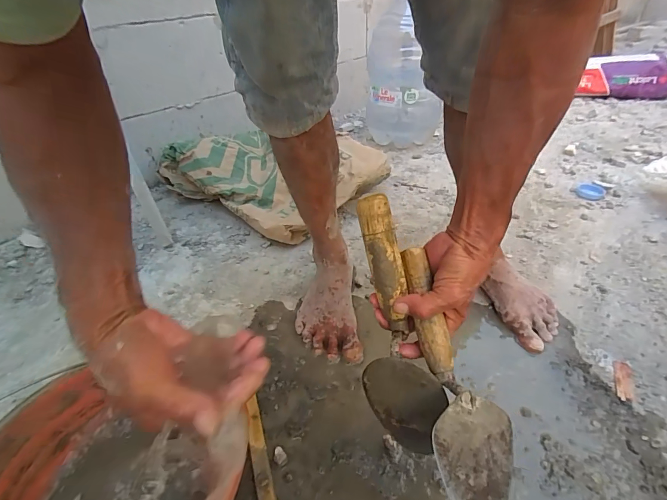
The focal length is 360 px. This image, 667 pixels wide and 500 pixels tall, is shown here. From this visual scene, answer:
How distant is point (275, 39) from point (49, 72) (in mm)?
198

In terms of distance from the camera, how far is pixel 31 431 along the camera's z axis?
1.159 feet

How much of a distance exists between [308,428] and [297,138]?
38.3 centimetres

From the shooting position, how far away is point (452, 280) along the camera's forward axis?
14.01 inches

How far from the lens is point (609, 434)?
45.6cm

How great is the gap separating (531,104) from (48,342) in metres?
0.801

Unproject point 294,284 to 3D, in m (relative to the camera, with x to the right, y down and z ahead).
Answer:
(-0.078, 0.068, 0.713)

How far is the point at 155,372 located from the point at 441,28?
477mm

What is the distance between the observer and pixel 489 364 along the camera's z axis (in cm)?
54.3

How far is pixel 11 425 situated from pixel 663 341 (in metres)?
0.848

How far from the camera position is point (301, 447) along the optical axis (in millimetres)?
459

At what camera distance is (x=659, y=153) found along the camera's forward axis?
3.484 ft

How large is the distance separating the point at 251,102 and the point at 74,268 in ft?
0.924

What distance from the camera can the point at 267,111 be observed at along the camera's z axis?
432mm

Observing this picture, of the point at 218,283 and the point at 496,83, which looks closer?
the point at 496,83

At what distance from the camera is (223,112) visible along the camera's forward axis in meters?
1.131

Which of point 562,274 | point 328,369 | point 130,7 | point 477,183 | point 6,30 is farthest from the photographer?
point 130,7

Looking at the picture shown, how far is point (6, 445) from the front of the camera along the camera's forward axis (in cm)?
33.3

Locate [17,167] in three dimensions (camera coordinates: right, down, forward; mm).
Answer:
(-240, -63, 269)

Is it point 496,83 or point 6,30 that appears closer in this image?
point 6,30

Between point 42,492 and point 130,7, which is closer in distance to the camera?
point 42,492

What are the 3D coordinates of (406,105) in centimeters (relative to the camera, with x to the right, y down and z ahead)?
(22.6, -44.3, 109.8)

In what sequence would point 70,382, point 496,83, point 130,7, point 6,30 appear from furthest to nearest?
1. point 130,7
2. point 70,382
3. point 496,83
4. point 6,30
